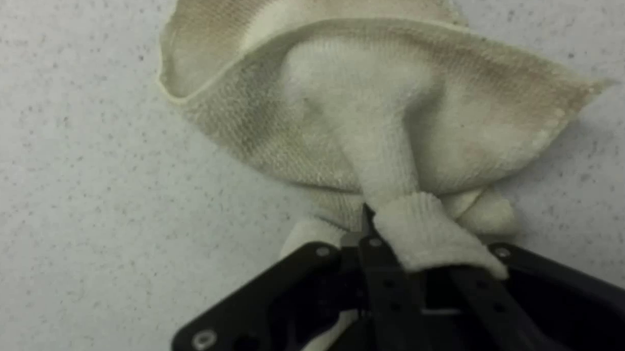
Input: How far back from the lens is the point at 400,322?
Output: 0.082 metres
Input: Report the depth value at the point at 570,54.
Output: 0.150 metres
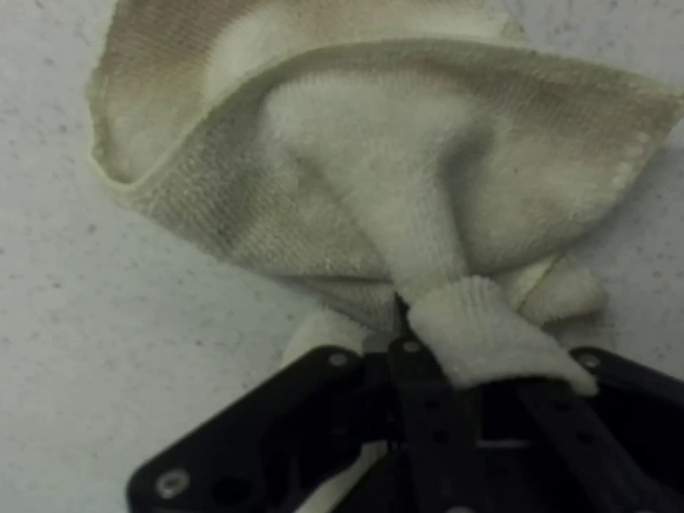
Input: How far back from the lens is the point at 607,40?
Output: 0.150 metres
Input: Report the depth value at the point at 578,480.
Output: 0.078 metres
